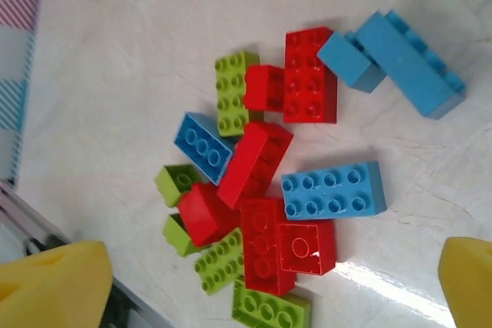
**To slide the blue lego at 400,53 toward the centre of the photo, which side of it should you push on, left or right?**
right

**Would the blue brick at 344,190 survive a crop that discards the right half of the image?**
no

